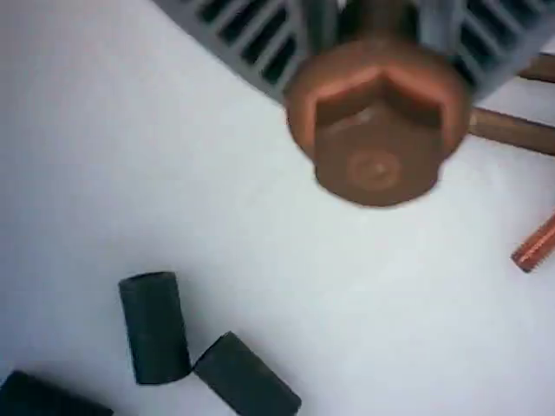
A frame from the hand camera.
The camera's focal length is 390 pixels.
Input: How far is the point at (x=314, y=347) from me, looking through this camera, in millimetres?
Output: Maybe 273mm.
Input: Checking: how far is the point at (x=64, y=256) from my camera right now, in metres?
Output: About 0.284m.
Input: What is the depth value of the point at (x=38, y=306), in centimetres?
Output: Roughly 28.3cm.
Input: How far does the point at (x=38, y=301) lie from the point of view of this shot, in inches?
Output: The depth is 11.1in.
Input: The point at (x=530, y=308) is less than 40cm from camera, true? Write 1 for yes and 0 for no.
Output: 1
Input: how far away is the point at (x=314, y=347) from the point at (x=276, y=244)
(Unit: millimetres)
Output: Straight line: 75mm.
